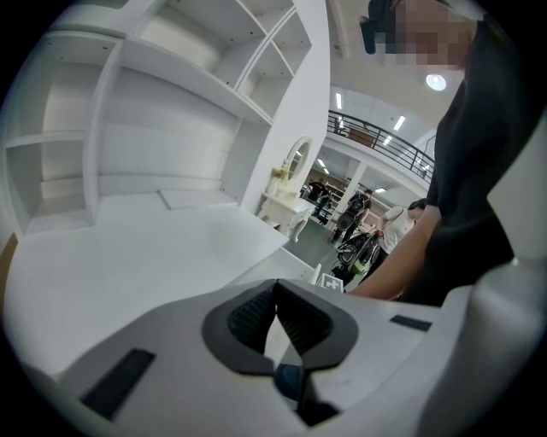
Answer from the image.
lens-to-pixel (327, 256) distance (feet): 8.0
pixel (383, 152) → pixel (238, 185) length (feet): 15.5
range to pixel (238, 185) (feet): 2.5
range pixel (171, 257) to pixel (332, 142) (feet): 15.1
